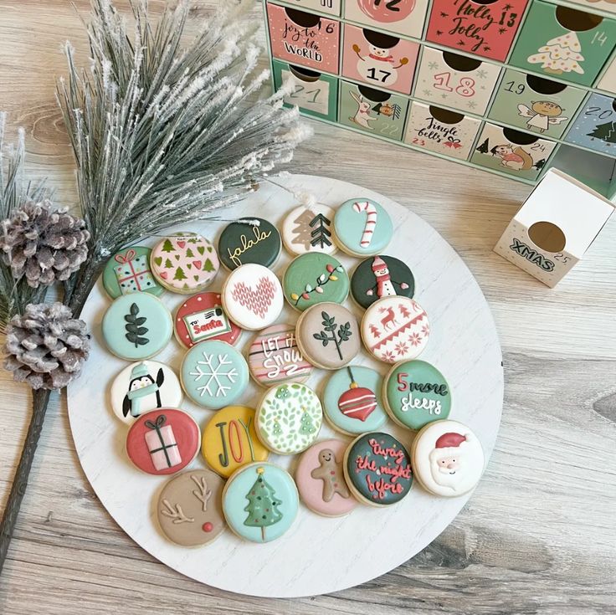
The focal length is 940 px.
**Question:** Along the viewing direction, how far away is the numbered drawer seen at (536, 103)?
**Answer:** About 60.4 centimetres

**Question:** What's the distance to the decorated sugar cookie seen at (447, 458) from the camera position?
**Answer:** About 58.2 centimetres

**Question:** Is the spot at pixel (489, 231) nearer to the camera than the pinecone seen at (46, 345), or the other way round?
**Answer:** The pinecone seen at (46, 345)

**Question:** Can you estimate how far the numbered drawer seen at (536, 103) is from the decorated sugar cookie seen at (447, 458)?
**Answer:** About 23.3 centimetres

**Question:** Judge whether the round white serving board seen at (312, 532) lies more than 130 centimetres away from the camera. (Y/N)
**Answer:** N

